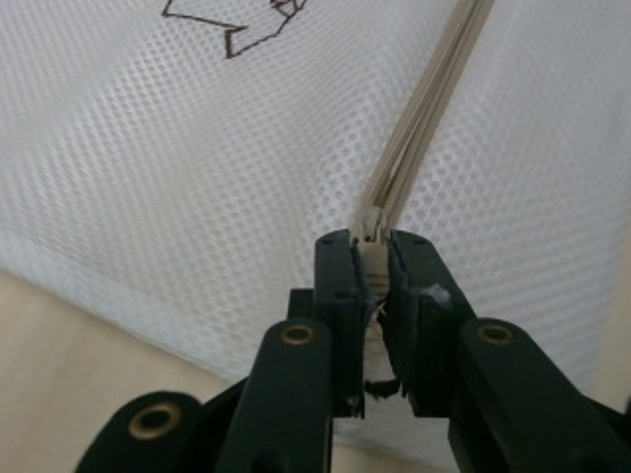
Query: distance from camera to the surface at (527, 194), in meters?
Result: The depth is 0.153 meters.
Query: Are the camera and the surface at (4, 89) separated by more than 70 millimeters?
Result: Yes.
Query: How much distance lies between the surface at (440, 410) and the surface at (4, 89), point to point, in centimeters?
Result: I get 20.7 centimeters.
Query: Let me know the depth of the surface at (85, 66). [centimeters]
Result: It's about 18.7 centimeters away.
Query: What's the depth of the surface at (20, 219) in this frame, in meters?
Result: 0.158 meters or so.
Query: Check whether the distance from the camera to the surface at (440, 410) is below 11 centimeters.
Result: Yes.
